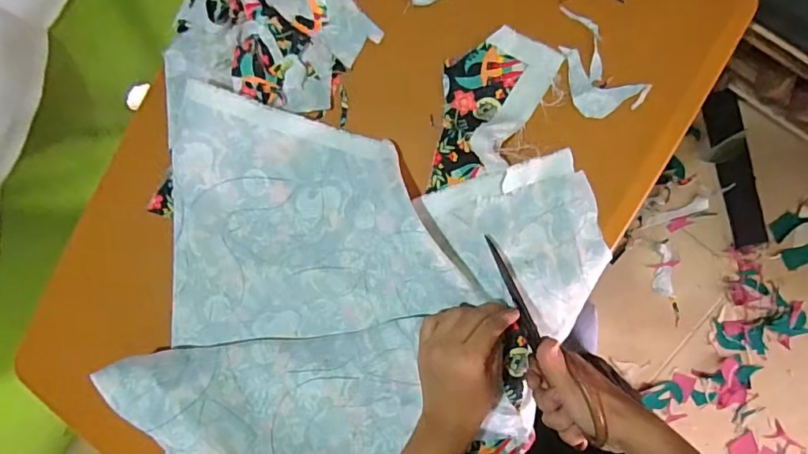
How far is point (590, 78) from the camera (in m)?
0.474
